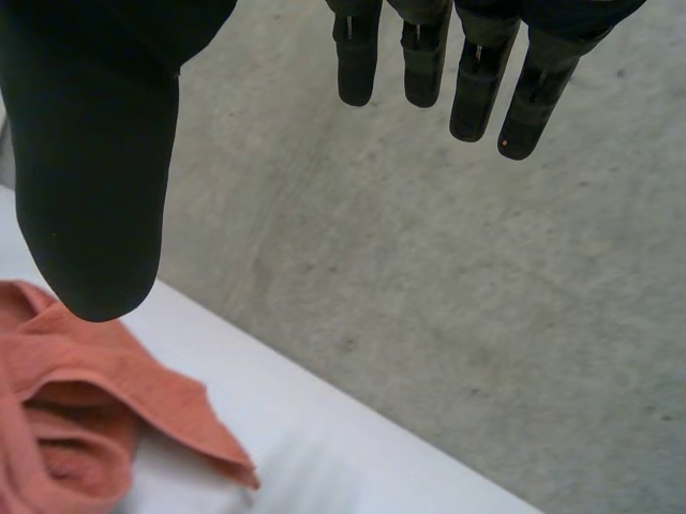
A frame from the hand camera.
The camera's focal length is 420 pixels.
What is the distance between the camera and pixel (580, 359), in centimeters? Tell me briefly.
59.6 centimetres.

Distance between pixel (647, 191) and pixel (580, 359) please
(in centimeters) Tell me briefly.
Best guess: 24.8 centimetres.

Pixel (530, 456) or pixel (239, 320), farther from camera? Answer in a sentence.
It would be pixel (239, 320).

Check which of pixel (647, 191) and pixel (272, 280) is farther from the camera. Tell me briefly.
pixel (272, 280)

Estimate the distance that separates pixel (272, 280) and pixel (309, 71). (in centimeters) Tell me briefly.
~34.2 centimetres

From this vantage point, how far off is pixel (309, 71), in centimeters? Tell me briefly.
About 67.1 centimetres from the camera.

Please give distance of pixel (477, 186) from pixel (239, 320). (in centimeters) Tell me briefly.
About 44.1 centimetres apart.

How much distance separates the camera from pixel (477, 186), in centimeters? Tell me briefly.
About 61.8 centimetres.

